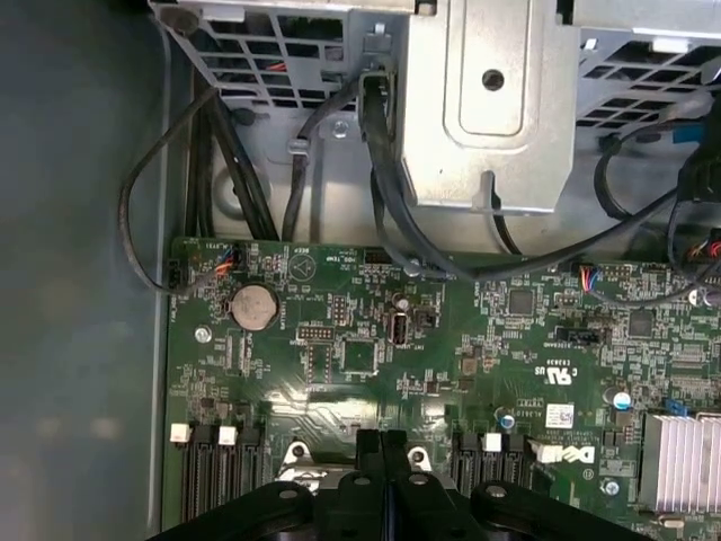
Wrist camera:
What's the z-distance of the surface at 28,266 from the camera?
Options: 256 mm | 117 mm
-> 117 mm
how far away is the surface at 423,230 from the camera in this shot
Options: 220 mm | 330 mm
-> 220 mm
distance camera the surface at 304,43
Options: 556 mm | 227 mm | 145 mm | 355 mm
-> 145 mm
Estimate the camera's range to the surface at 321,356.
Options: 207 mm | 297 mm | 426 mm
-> 207 mm
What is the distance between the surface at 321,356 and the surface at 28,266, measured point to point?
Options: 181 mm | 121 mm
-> 121 mm
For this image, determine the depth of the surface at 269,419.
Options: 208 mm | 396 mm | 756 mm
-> 208 mm
